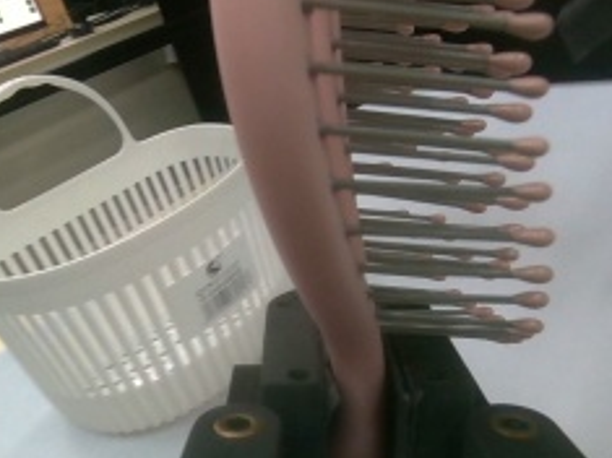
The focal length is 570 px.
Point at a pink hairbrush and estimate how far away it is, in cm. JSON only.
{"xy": [347, 87], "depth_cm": 7.3}
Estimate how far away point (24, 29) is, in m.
1.62
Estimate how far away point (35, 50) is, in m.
1.47
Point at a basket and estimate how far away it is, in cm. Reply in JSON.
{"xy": [118, 277], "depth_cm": 22.6}
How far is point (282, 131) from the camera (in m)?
0.06
